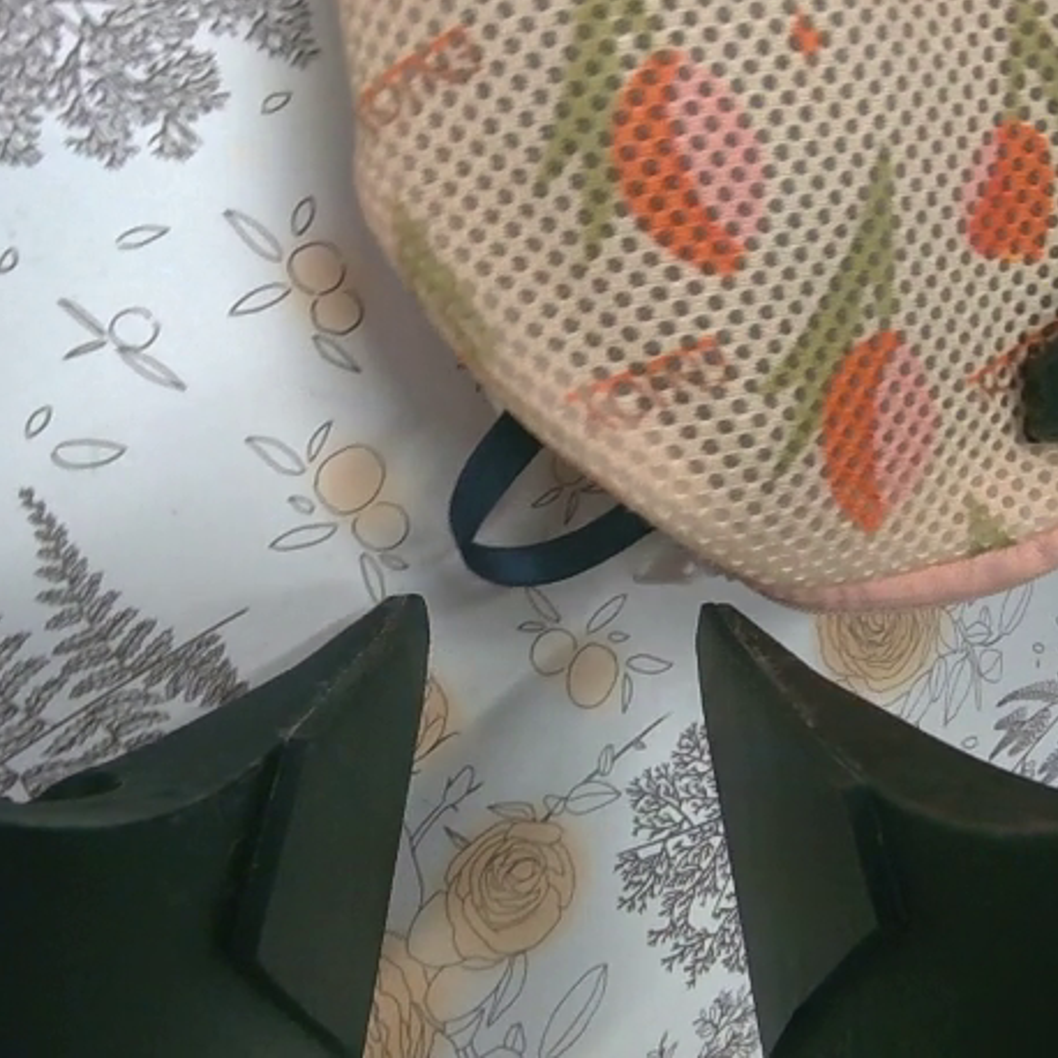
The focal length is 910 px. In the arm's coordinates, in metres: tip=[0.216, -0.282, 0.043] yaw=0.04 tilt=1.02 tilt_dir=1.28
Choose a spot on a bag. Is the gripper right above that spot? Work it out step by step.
Bag: at (749, 215)
Where the gripper would land: (500, 614)
Offset right in the image ≈ 0.010 m
Offset up in the image ≈ 0.058 m
Image right, in the arm's axes = (cos(yaw), sin(yaw)) = (cos(0.04), sin(0.04)) = (0.999, 0.040)
Image up, in the arm's axes = (-sin(yaw), cos(yaw)) = (-0.040, 0.999)
Move = offset right × image right + offset up × image up = 0.010 × (0.999, 0.040) + 0.058 × (-0.040, 0.999) = (0.008, 0.058) m
New position = tip + move = (0.216, -0.282) + (0.008, 0.058) = (0.224, -0.224) m
Distance to move = √(0.008² + 0.058²) = 0.059 m
Lined up (within 0.02 m)? 0.059 ≥ 0.02, so no
